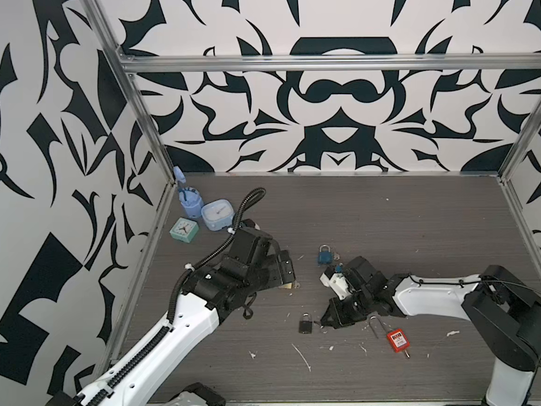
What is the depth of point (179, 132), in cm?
114.4
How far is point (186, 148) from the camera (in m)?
1.221
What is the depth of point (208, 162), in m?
1.253
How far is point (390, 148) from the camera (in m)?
1.220
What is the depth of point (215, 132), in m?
1.149
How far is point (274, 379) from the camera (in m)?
0.818
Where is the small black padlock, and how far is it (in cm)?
(306, 325), 88.8 cm
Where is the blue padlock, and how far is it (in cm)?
(324, 258), 101.7 cm
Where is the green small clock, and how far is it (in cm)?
(184, 229), 105.7 cm
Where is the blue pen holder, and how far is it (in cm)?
(192, 201), 106.1 cm
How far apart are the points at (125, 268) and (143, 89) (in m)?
0.520
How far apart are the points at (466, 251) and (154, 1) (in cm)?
106.0
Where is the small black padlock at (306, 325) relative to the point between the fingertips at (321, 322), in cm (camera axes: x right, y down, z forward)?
-3.9, 0.8, 0.1
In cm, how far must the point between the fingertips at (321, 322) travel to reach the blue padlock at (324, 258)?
19.4
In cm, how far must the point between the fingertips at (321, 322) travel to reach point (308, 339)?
5.2
